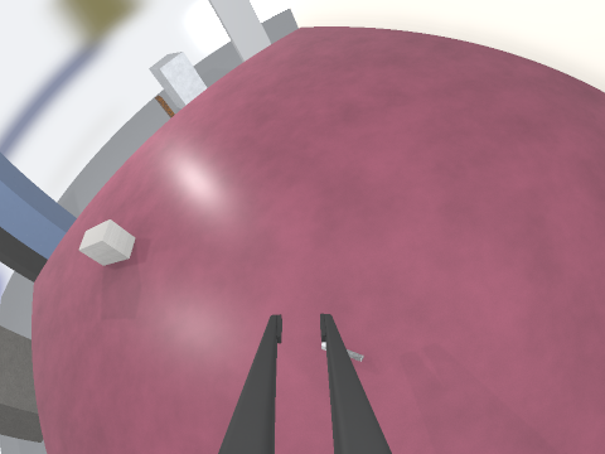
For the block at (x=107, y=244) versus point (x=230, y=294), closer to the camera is point (x=230, y=294).
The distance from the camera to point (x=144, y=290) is 28.2 cm.
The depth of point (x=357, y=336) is 18.2 cm.
